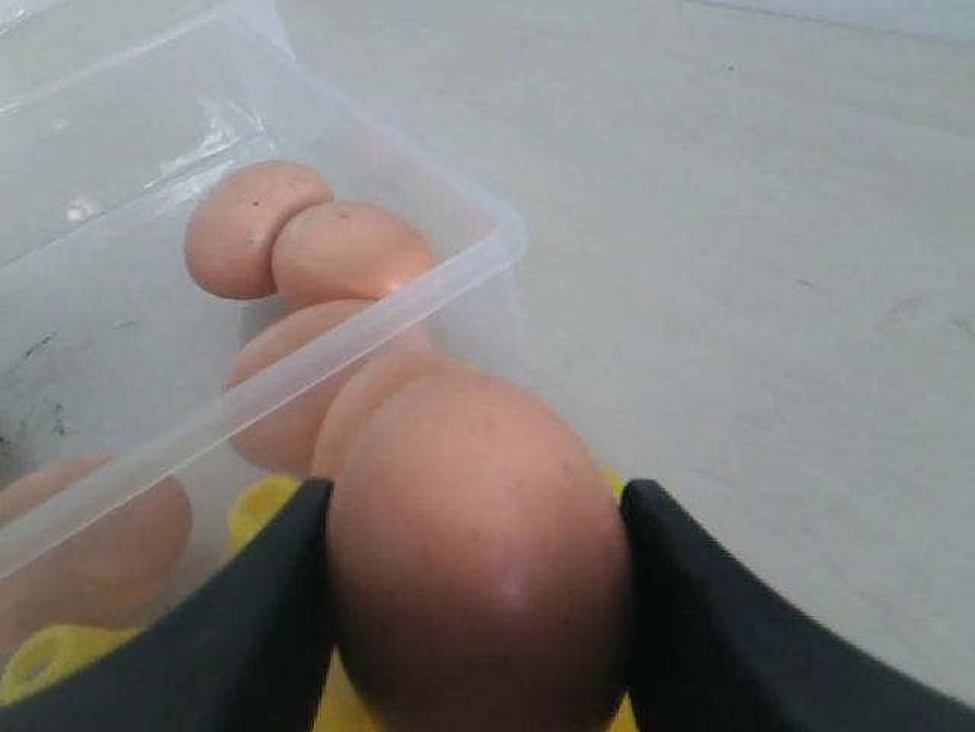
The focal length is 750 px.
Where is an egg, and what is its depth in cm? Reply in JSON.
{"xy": [235, 227], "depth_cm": 25.3}
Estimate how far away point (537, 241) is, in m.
0.282
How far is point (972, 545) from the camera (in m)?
0.166
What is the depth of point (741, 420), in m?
0.203
